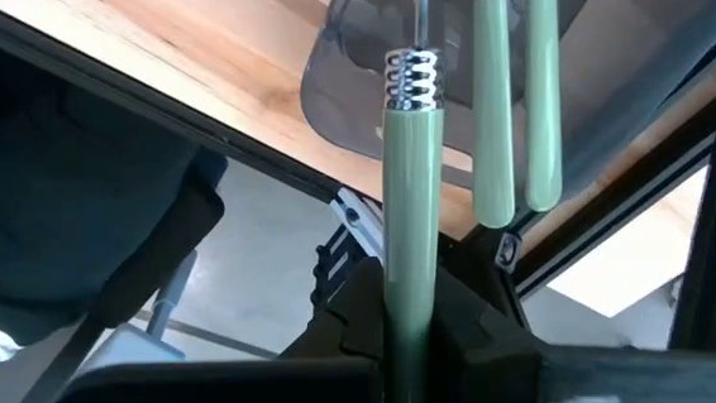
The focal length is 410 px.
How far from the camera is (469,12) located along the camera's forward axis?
22.1 centimetres

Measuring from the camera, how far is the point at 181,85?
0.25 metres

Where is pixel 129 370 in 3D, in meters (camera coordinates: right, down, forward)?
(-0.020, 0.015, 0.035)

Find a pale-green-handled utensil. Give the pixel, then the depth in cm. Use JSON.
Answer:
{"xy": [410, 193], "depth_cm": 7.1}

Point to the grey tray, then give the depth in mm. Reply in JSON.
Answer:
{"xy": [348, 80], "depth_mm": 245}

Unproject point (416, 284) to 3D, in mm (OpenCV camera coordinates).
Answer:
(11, 15, 74)

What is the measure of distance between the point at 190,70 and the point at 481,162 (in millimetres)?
174

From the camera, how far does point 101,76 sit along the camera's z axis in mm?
242

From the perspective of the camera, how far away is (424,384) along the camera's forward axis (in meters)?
0.07

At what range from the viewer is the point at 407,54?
6.8 cm

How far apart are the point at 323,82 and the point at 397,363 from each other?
0.20 metres

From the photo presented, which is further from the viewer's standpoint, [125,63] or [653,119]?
[653,119]

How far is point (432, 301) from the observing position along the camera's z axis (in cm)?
7.6

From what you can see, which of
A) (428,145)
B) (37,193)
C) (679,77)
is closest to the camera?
(428,145)

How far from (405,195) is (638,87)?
9.81 inches

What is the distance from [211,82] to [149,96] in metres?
0.04

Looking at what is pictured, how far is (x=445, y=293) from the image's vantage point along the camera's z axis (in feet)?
0.26

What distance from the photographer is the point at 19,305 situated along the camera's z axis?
0.53 metres

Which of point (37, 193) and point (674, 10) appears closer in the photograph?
point (674, 10)
